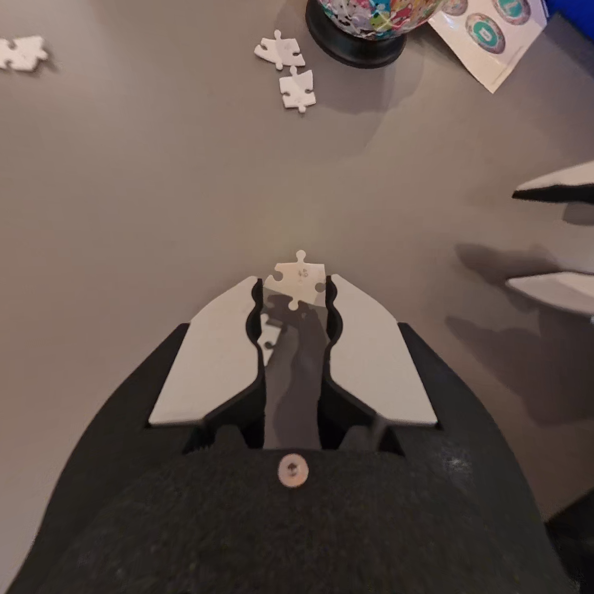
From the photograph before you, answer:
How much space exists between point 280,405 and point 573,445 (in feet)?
0.74

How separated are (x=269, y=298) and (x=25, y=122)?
7.89 inches

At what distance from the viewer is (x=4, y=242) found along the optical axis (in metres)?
0.15

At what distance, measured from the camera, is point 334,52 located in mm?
206

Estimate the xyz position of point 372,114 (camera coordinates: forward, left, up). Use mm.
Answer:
(207, -62, 152)

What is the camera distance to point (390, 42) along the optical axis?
21.0 cm

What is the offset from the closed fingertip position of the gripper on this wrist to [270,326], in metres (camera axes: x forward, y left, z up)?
(0.027, 0.017, -0.030)

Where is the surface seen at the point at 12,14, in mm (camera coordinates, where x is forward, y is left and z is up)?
(176, 201, 200)

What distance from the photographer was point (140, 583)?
0.04 meters

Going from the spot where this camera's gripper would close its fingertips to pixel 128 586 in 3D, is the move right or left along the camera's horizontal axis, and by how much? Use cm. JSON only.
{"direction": "left", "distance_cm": 2.3}

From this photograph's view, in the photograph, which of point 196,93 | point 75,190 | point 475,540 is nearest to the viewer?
point 475,540

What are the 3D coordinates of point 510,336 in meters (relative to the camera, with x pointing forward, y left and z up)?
(0.195, -0.167, -0.031)

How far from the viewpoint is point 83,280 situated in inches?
6.21

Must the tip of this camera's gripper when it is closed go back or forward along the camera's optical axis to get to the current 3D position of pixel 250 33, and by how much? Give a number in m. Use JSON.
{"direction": "forward", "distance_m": 0.059}

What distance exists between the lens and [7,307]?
0.490 feet

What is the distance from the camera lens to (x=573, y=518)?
0.18 metres

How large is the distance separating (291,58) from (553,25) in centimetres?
28.2

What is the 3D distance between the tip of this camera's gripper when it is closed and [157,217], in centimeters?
10.7

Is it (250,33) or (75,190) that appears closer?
(75,190)

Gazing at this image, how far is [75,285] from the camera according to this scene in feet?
0.51

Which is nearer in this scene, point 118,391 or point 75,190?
point 118,391

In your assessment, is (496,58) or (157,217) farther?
(496,58)

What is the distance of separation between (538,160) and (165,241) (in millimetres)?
323

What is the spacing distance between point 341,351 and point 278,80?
0.742 feet

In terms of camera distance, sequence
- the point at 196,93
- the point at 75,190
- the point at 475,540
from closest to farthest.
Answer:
1. the point at 475,540
2. the point at 75,190
3. the point at 196,93

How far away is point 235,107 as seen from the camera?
0.19 meters

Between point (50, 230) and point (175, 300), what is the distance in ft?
0.29
